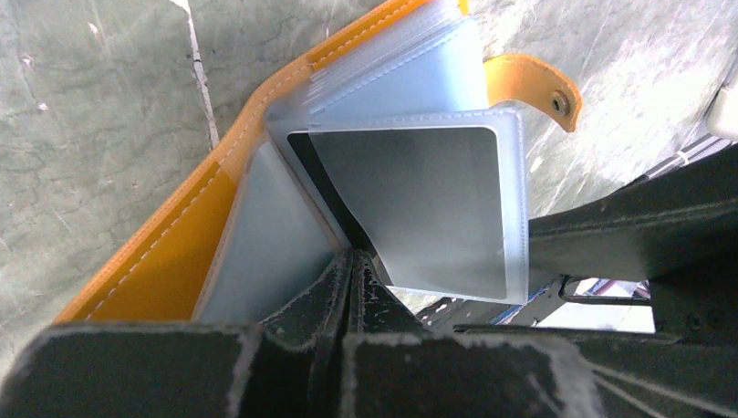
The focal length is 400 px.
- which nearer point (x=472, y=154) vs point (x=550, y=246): point (x=472, y=154)
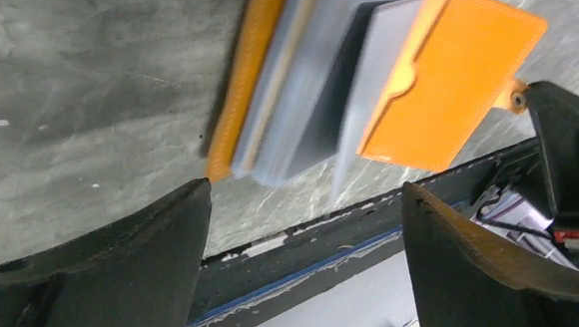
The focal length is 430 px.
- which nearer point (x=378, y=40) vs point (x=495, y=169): point (x=378, y=40)
